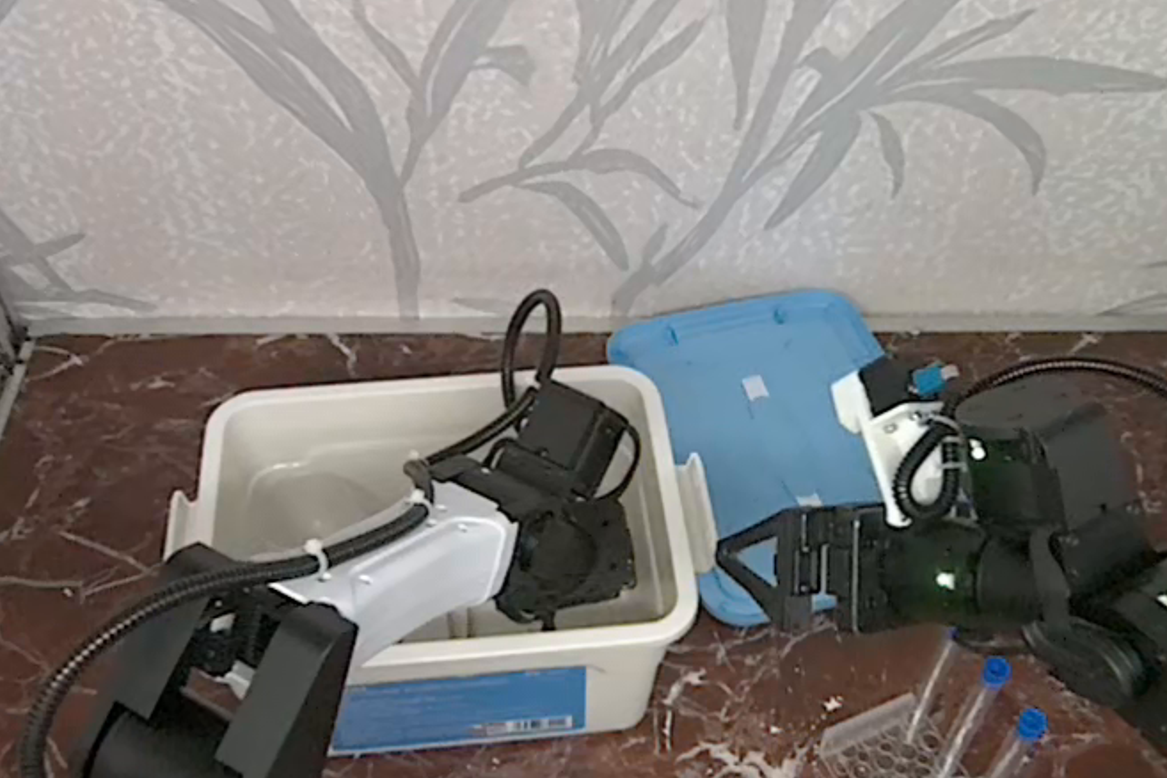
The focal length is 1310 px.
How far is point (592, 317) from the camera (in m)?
1.27
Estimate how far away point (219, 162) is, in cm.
114.1
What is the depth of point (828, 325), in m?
1.24
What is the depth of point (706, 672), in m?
1.01
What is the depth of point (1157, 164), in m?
1.15
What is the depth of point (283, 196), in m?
1.17
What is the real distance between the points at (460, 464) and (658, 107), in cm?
46.6
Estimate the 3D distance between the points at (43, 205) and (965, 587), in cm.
88.9
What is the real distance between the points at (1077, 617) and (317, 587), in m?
0.34
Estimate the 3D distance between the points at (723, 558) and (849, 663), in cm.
30.7
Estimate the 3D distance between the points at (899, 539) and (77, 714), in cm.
64.2
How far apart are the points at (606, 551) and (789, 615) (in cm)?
25.3
